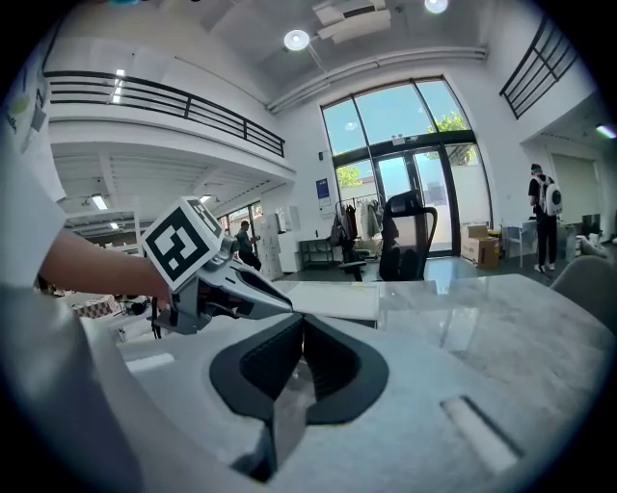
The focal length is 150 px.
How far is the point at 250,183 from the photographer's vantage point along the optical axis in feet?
12.614

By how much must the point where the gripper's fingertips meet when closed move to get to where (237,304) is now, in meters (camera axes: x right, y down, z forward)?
(-0.072, 0.017, 0.043)

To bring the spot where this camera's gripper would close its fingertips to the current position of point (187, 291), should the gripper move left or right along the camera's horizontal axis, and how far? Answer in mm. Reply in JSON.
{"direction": "left", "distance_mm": 109}

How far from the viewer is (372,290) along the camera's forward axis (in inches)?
13.82

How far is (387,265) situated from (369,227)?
1.795 m

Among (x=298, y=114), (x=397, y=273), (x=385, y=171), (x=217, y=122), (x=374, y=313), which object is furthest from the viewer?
(x=298, y=114)

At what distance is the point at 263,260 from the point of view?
156.00 inches

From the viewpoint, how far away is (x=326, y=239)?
10.714ft

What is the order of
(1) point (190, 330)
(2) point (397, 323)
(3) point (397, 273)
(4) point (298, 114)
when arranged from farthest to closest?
(4) point (298, 114) → (3) point (397, 273) → (2) point (397, 323) → (1) point (190, 330)

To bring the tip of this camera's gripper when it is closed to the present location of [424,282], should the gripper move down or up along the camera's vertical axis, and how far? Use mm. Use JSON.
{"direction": "down", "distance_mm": 94}

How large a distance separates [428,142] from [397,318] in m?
3.899

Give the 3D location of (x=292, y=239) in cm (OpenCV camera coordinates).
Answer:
(-33.8, -9.9, 338.0)

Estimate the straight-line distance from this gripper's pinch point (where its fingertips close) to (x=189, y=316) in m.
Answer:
0.125

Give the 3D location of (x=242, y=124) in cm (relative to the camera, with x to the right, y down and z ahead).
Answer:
(-136.9, -252.8, 242.9)

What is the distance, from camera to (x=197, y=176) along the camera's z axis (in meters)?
2.623

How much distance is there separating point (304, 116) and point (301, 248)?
3.671 meters

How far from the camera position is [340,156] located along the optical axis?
3211mm

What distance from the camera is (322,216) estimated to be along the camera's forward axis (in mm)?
3400

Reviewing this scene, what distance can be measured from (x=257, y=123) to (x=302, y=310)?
422.9cm

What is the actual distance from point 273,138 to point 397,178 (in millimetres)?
3261

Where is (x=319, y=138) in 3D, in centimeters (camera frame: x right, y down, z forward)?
(31.6, -265.0, 318.1)

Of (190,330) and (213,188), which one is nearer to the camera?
(190,330)

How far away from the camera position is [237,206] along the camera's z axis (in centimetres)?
475.3

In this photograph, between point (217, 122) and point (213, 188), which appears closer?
point (217, 122)

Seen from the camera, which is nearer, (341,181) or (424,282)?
(424,282)

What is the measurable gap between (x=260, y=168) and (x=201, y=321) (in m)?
3.110

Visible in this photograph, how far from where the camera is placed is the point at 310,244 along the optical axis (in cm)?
353.4
